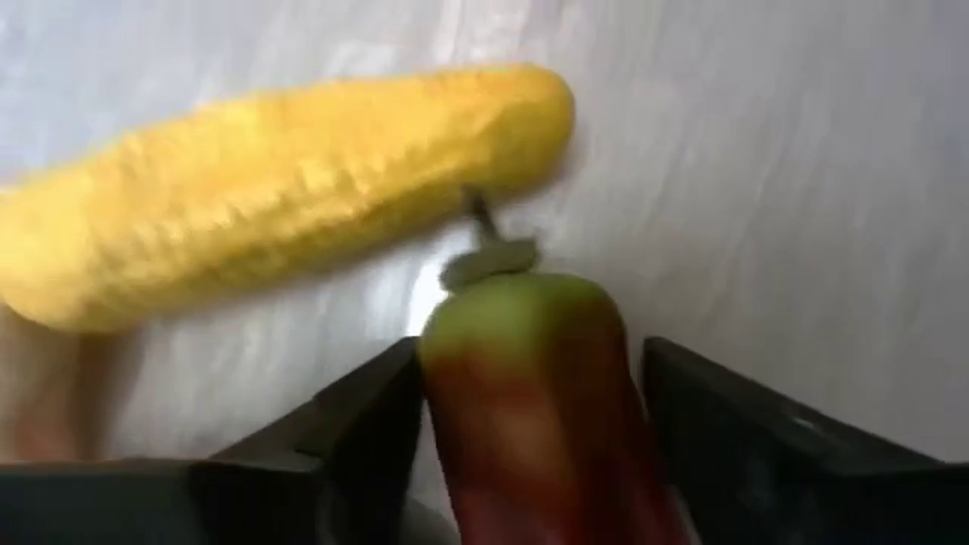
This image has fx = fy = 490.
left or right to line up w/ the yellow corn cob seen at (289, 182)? It's left for the yellow corn cob seen at (289, 182).
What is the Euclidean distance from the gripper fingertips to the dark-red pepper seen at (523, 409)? Around 2.5 cm to the dark-red pepper seen at (523, 409).
